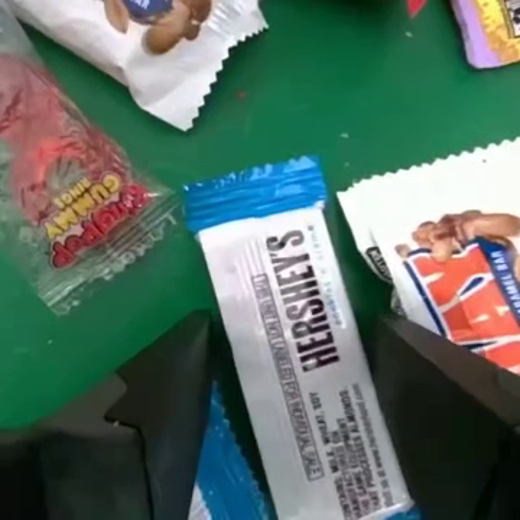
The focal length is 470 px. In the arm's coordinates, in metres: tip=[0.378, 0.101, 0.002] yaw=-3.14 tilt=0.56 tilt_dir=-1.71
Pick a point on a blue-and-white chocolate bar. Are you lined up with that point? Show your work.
Blue-and-white chocolate bar: at (302, 360)
Where the gripper would land: (286, 338)
Offset right in the picture ~ 0.002 m
Offset up in the picture ~ -0.005 m
Picture right, in the arm's axes = (cos(yaw), sin(yaw)) = (cos(-3.14), sin(-3.14)) = (-1.000, -0.002)
Picture up, in the arm's axes = (-sin(yaw), cos(yaw)) = (0.002, -1.000)
Move = offset right * picture right + offset up * picture up = 0.002 * (-1.000, -0.002) + (-0.005) * (0.002, -1.000) = (-0.002, 0.005) m
Target = tip + move = (0.378, 0.101) + (-0.002, 0.005) = (0.376, 0.106) m
Distance to move = sqrt((-0.002)**2 + 0.005**2) = 0.005 m
Lined up (within 0.02 m)? 0.005 < 0.02, so yes
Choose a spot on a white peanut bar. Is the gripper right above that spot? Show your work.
White peanut bar: at (474, 282)
Where the gripper would land: (286, 338)
Offset right in the picture ~ 0.038 m
Offset up in the picture ~ 0.011 m
Picture right, in the arm's axes = (cos(yaw), sin(yaw)) = (cos(-3.14), sin(-3.14)) = (-1.000, -0.002)
Picture up, in the arm's axes = (-sin(yaw), cos(yaw)) = (0.002, -1.000)
Move = offset right * picture right + offset up * picture up = 0.038 * (-1.000, -0.002) + 0.011 * (0.002, -1.000) = (-0.038, -0.011) m
Target = tip + move = (0.378, 0.101) + (-0.038, -0.011) = (0.340, 0.090) m
Distance to move = sqrt((-0.038)**2 + (-0.011)**2) = 0.040 m
Lined up (within 0.02 m)? 0.040 >= 0.02, so no
